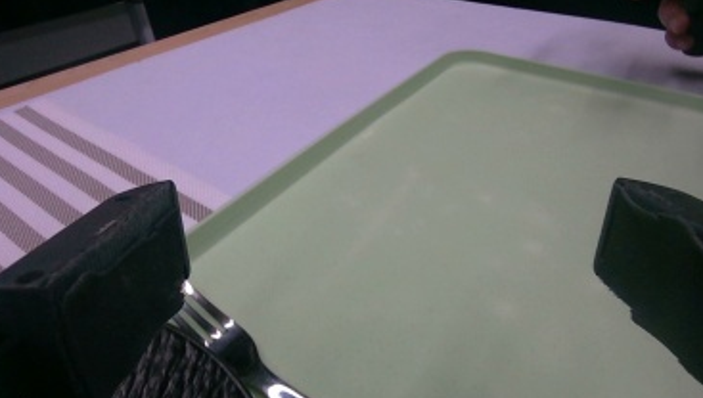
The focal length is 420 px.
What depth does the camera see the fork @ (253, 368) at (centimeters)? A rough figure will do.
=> Somewhere near 16 centimeters.
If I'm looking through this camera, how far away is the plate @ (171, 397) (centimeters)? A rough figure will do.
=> I'd say 14 centimeters.
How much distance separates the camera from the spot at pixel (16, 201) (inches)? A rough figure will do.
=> About 10 inches from the camera.
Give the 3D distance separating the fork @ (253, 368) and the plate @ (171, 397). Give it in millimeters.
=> That's roughly 31 millimeters.
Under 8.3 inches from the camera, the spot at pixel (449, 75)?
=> No
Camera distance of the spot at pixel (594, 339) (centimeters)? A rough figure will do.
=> 17 centimeters or so.
